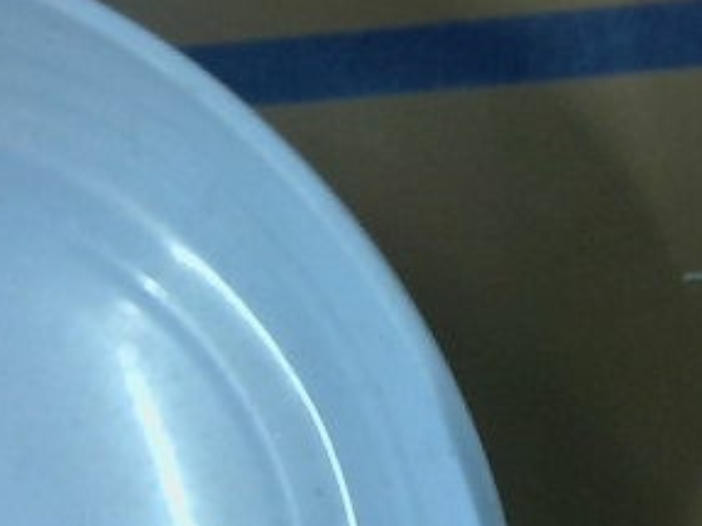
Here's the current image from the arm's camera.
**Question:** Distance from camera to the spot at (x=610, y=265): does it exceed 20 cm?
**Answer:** Nope

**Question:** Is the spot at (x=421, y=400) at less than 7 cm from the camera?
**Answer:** Nope

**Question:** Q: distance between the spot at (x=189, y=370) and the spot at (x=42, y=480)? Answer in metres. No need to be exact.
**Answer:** 0.03 m

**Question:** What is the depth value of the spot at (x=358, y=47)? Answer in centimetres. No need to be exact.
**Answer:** 17 cm

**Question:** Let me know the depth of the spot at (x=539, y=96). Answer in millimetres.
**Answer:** 169 mm

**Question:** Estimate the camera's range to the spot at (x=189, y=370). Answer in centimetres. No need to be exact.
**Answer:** 18 cm

